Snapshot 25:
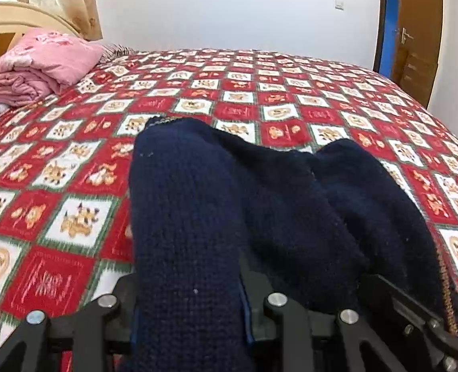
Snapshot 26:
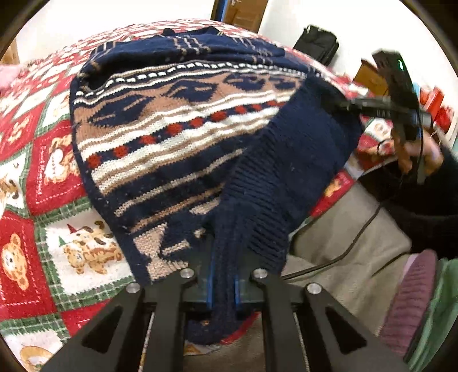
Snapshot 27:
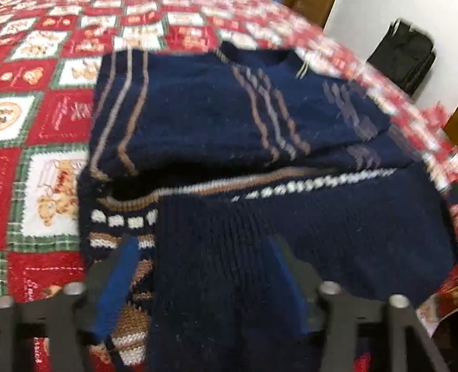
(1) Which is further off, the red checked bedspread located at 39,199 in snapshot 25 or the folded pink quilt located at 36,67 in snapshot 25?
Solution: the folded pink quilt
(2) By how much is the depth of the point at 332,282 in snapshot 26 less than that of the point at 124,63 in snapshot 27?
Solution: 0.106 metres
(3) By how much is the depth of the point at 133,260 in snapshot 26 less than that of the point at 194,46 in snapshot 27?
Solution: 0.261 metres
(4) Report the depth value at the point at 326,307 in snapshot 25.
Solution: 0.115 metres
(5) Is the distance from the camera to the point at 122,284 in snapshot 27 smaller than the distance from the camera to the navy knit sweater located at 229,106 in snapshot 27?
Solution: yes
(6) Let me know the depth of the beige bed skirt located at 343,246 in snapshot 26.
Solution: 0.166 metres
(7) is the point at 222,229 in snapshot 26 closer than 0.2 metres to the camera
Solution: yes
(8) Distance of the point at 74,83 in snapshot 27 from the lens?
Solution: 0.238 metres
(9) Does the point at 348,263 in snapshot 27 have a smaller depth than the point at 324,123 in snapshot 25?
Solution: yes
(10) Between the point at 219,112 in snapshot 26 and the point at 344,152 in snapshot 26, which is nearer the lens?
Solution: the point at 219,112 in snapshot 26
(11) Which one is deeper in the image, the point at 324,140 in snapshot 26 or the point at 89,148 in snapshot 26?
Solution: the point at 324,140 in snapshot 26
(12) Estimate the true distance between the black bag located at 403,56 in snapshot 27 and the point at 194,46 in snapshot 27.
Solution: 2.107 metres
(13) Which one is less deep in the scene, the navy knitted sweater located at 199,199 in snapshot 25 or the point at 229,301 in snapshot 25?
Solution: the point at 229,301 in snapshot 25
